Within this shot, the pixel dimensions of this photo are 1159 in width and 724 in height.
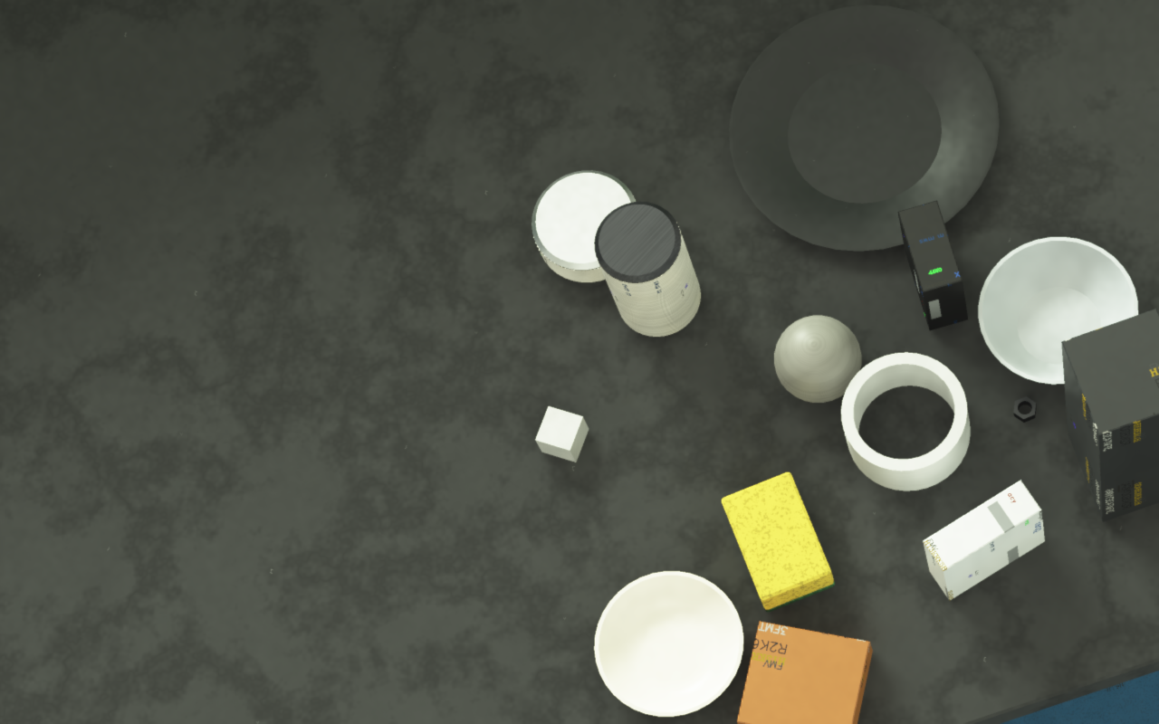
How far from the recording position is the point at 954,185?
2.474 metres

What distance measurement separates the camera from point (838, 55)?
99.81 inches

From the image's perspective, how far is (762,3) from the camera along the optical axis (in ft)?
8.435

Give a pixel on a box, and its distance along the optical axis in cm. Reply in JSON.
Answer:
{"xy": [984, 540], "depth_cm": 230.2}

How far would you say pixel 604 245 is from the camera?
2.385 metres

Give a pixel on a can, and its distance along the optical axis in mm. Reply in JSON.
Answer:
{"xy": [647, 269], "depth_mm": 2373}

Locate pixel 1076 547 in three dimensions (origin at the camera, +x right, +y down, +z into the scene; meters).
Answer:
(0.370, 0.139, 2.369)

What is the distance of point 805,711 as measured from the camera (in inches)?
91.82

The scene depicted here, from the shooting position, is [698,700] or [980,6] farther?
[980,6]

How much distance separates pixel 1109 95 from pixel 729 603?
50.8cm

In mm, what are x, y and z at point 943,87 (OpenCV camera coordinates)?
(287, -217, 2510)

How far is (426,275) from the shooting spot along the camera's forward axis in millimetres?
2536

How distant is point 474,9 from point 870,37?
33.0cm

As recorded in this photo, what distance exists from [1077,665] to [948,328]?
0.283m

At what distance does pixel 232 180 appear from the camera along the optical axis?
8.512 feet

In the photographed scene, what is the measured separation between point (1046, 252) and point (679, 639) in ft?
1.334

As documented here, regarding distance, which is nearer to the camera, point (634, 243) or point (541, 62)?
point (634, 243)

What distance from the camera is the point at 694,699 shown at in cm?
236.4
